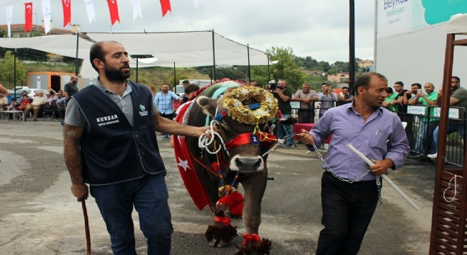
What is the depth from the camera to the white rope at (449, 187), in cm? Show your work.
Opposite edges: (455, 174), (447, 202)
Physical size across the line of sight: about 23.9 cm
Apparent size = sqrt((455 - 447)^2 + (202 - 174)^2) = 29 px
Focal length: about 500 px
Depth = focal length * physical size / apparent size = 500 * 23.9 / 29 = 412.1 cm
